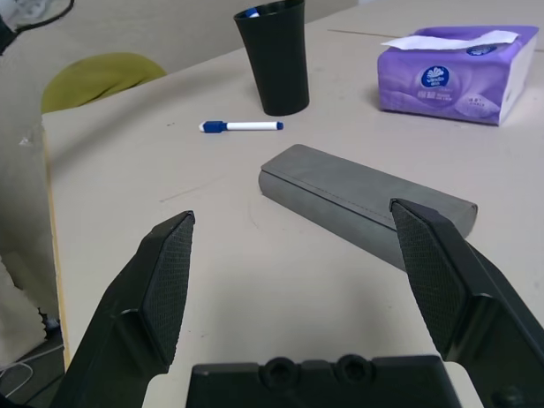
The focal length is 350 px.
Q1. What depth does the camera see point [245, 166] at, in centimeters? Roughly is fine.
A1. 36 centimeters

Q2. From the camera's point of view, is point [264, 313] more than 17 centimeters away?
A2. yes

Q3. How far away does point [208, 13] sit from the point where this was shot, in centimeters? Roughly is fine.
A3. 117 centimeters

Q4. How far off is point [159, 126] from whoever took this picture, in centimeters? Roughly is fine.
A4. 50 centimeters

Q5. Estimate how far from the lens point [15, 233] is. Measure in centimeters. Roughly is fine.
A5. 107 centimeters

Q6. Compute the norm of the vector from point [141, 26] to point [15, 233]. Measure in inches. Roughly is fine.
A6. 30 inches

